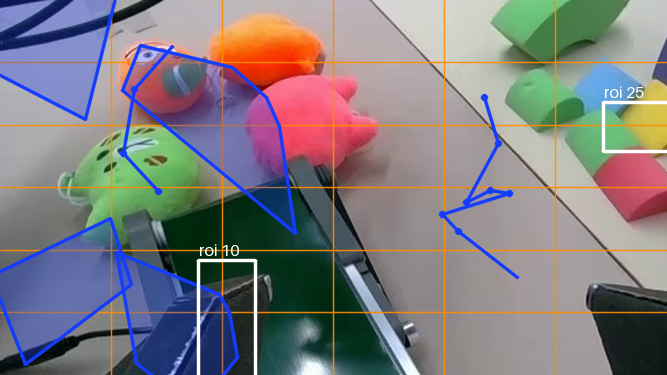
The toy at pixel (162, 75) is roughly 75 mm across.
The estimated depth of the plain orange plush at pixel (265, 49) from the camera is 453 mm.
